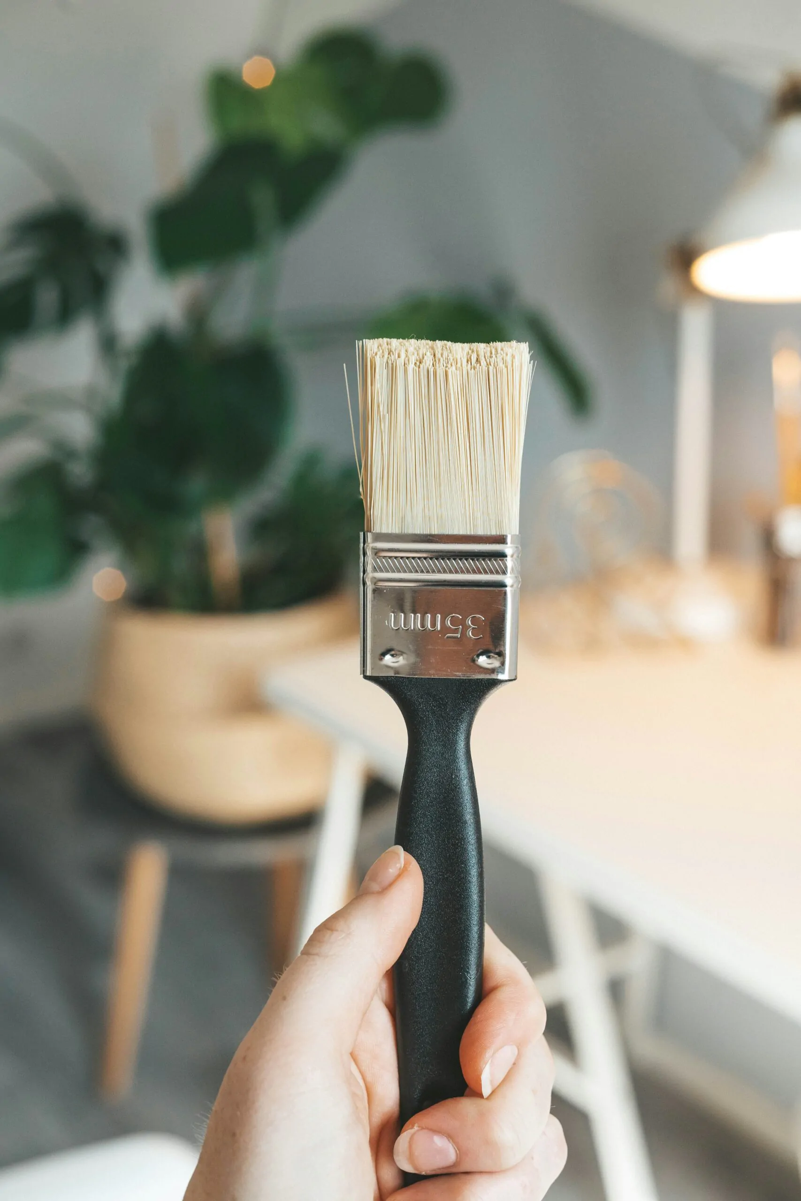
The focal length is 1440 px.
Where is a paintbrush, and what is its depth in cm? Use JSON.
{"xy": [437, 645], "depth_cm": 31.9}
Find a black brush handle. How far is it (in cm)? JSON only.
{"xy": [445, 878], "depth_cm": 32.6}
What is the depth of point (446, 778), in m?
0.326
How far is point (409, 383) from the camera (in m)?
0.322
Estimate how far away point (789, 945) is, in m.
0.421
